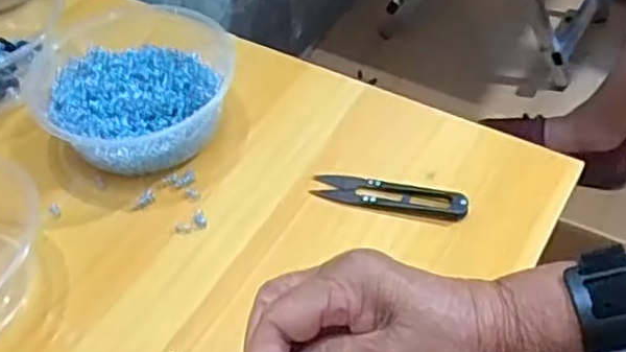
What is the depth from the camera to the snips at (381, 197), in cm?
47.1
